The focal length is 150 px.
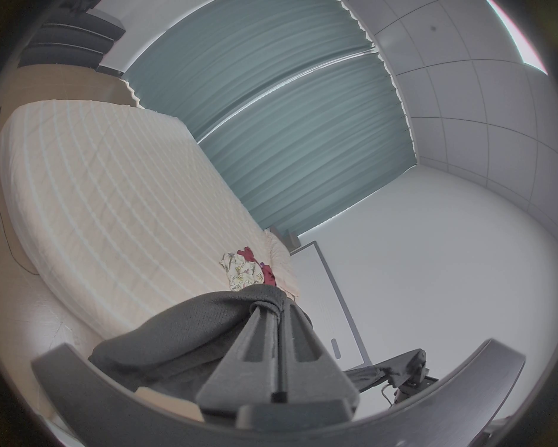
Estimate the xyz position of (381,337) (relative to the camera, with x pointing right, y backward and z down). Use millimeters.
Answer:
(688, -764, 761)

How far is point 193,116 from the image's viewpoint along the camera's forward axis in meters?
1.35

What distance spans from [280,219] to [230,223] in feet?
3.46

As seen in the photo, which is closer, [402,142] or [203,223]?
[203,223]

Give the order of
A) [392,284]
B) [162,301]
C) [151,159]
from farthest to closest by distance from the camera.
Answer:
[392,284] → [151,159] → [162,301]

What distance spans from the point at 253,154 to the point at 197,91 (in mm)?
987

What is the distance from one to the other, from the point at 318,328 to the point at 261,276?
0.68m

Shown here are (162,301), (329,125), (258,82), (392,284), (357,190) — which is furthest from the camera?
(357,190)

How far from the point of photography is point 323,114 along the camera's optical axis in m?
1.50

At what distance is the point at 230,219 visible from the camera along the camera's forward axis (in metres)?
1.18

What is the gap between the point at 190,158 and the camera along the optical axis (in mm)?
1058

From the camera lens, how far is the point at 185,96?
4.025 feet

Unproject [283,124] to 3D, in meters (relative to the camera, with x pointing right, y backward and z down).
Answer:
(0.050, -1.532, -1.099)

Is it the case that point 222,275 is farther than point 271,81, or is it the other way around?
point 271,81

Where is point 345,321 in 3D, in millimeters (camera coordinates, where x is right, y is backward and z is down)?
(502, -991, 742)

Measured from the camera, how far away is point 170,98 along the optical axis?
3.939 feet

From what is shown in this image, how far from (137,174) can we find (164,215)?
0.23 metres

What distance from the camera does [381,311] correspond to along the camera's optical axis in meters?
0.90

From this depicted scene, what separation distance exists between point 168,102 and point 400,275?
289.4 cm

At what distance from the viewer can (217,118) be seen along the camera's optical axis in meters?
1.41

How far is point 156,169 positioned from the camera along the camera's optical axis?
2.109 ft

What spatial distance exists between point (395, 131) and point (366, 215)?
4.242ft

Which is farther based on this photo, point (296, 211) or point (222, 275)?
point (296, 211)
